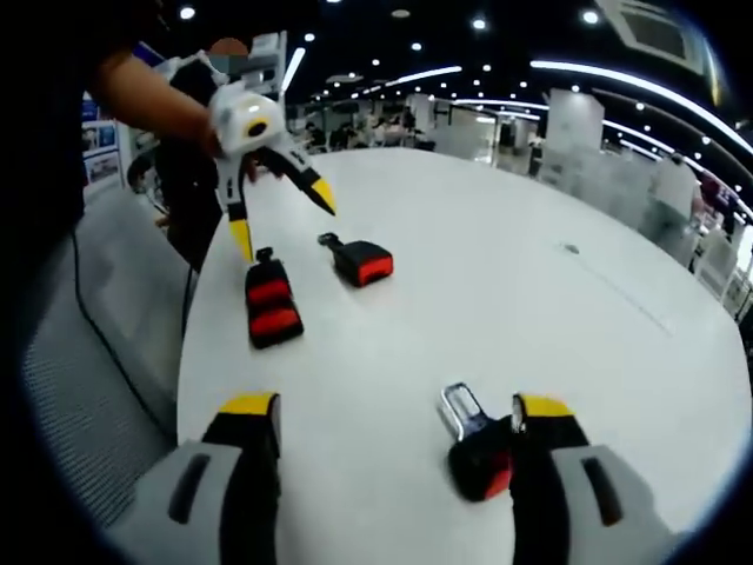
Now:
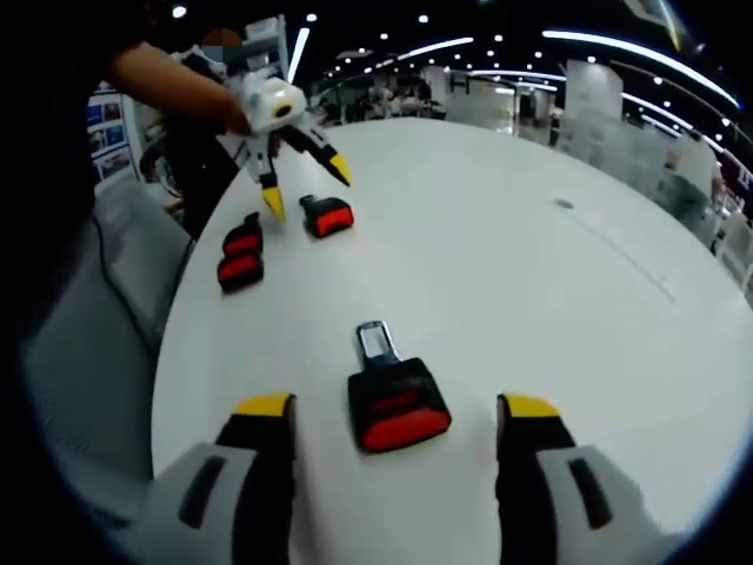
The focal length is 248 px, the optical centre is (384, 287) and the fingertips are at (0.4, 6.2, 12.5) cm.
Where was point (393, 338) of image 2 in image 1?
[477, 399]
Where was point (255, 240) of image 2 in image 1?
[285, 286]
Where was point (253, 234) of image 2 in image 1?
[280, 278]
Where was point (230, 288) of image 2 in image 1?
[262, 344]
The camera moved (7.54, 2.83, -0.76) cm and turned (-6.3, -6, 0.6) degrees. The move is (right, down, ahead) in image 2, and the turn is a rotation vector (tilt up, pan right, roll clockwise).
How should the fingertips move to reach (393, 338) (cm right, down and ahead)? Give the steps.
Same point in image 1: (477, 399)
Lens distortion: too large to triangulate
Depth ~ 18.0 cm
Right of the camera = (x - centre x) * depth / focal length = (393 - 384) * 18.0 / 248 = 0.7 cm
Down from the camera = (y - centre y) * depth / focal length = (338 - 287) * 18.0 / 248 = 3.7 cm
Offset = (right, down, depth) - fingertips = (0.7, 3.7, 18.0) - (0.4, 6.2, 12.5) = (0.3, -2.5, 5.5) cm
Between the fingers? no
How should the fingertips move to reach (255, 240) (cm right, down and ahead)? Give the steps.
Same point in image 1: (285, 286)
Lens distortion: too large to triangulate
Depth ~ 26.7 cm
Right of the camera ~ -15.6 cm
Down from the camera ~ -5.6 cm
Offset = (right, down, depth) - fingertips = (-15.6, -5.6, 26.7) - (0.4, 6.2, 12.5) = (-16.0, -11.8, 14.2) cm
Between the fingers? no
